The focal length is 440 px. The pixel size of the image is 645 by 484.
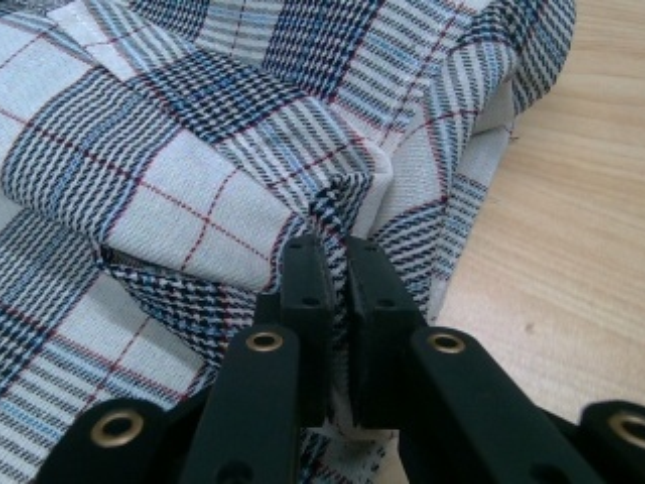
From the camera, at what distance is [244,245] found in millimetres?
113

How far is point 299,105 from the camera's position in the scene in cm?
15.3

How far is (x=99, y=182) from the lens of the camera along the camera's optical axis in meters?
0.117

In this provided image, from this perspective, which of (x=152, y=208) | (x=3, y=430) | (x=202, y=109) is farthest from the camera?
(x=202, y=109)

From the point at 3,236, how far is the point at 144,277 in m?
0.059

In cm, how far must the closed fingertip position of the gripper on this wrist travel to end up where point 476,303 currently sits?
4.3

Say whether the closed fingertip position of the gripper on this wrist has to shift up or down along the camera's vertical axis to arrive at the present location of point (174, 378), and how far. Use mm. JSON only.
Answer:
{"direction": "down", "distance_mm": 24}

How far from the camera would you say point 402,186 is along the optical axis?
0.130 metres

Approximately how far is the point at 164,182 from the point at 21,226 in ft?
0.179

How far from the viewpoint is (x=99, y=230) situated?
11.1 cm

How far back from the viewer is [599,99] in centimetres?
17.3

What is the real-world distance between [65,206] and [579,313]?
0.143m

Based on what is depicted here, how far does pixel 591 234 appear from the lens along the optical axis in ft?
0.452

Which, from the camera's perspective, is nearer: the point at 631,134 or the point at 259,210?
the point at 259,210

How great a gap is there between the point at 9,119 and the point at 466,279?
0.143m

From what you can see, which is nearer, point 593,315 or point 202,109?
point 593,315

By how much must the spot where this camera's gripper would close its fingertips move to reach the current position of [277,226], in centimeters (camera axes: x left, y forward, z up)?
(1.3, 0.3, 1.0)

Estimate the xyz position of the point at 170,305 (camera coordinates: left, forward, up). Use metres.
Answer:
(0.037, 0.103, -0.015)

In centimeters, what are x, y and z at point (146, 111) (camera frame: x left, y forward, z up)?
(5.8, 14.1, 4.3)

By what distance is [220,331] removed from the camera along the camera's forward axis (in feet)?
0.325

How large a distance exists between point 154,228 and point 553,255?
11.3 centimetres

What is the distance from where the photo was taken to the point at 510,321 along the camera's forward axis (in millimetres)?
120

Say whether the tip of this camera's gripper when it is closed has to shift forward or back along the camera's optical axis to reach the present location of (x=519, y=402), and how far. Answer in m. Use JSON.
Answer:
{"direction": "back", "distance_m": 0.055}

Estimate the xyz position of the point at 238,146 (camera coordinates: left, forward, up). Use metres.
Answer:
(0.026, 0.135, 0.030)

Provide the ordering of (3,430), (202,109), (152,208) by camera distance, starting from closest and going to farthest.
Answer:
(3,430) → (152,208) → (202,109)

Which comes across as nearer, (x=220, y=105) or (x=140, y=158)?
(x=140, y=158)
